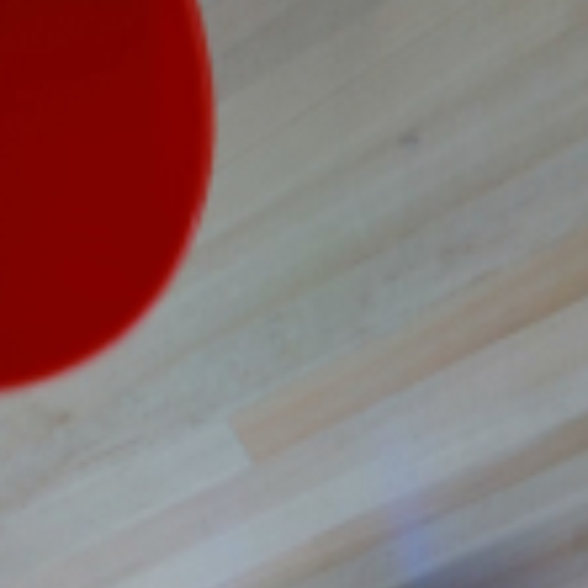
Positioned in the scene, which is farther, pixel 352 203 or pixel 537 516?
pixel 537 516

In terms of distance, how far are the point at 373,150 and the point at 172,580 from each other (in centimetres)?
22.2

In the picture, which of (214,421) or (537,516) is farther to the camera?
(537,516)

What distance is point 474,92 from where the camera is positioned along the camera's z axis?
0.205 m

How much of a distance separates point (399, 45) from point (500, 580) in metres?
0.328

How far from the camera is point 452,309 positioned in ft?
0.870

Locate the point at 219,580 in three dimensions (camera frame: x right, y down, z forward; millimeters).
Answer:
(-41, 118, 360)

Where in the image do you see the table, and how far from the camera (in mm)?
(405, 357), 278 mm

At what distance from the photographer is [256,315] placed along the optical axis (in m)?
0.245

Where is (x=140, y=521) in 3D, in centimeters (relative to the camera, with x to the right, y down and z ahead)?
(-7.3, 8.1, 31.1)

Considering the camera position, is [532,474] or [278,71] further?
[532,474]

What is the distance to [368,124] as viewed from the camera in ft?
0.674

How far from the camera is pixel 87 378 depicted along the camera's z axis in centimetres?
24.7

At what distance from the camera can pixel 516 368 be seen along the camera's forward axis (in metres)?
0.297

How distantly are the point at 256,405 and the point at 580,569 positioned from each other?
28.7 cm

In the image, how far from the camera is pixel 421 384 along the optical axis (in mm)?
290

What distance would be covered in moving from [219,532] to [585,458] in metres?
0.199

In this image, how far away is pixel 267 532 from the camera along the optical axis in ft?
1.114

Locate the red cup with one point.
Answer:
(60, 172)
